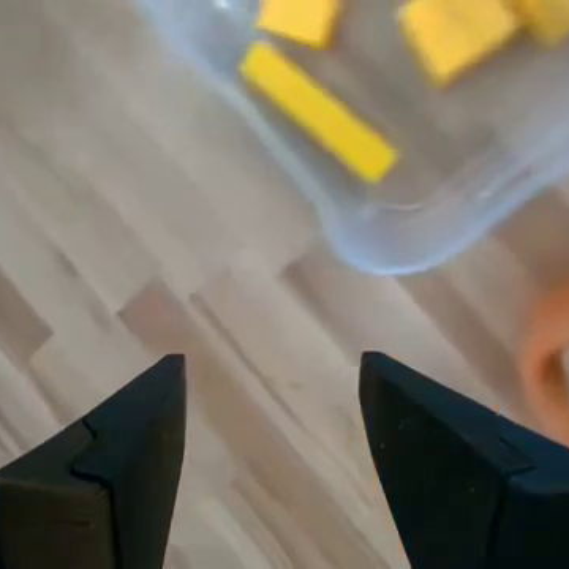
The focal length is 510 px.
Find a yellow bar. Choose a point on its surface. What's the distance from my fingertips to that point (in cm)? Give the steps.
Where the fingertips would meet: at (281, 373), depth ≈ 10.9 cm
Yellow bar: at (359, 147), depth ≈ 20.8 cm
Forward = object depth - fingertip depth = 20.8 - 10.9 = 9.9 cm
Right of the fingertips ≈ 4.1 cm
Down from the fingertips ≈ -7.4 cm
Total distance = √(forward² + right² + down²) = √(9.9² + 4.1² + (-7.4)²) = 13.0 cm
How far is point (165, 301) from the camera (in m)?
0.288
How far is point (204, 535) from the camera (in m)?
0.313
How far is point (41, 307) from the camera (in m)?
0.318
